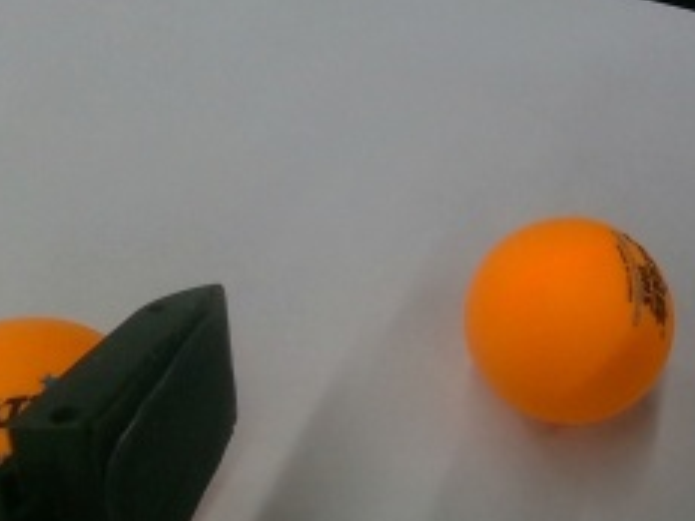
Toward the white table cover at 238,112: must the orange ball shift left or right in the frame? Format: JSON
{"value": "left"}
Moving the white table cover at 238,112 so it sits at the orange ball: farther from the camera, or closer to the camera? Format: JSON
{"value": "closer"}
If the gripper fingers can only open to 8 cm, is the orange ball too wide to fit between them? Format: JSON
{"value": false}
